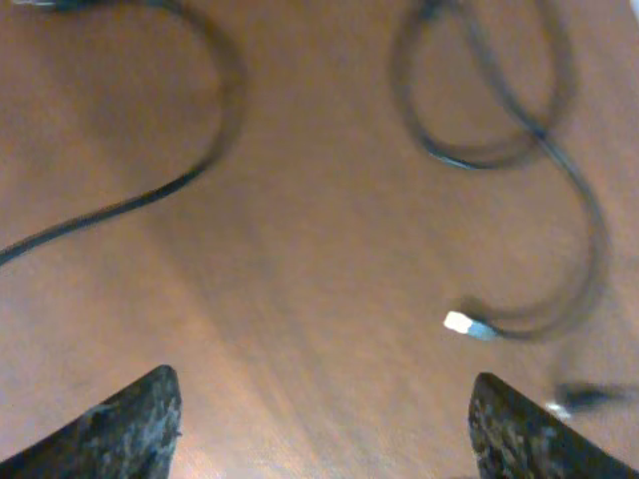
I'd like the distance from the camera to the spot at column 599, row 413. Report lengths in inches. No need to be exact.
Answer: 14 inches
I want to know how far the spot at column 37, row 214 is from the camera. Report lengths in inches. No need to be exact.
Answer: 10 inches
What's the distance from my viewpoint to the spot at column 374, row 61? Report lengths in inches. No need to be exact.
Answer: 12 inches
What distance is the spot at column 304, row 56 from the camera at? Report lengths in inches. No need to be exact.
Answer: 12 inches
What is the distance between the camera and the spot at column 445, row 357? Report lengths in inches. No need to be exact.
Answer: 13 inches
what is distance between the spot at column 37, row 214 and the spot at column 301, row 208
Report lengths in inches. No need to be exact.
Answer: 6 inches
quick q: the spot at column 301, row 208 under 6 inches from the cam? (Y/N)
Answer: N
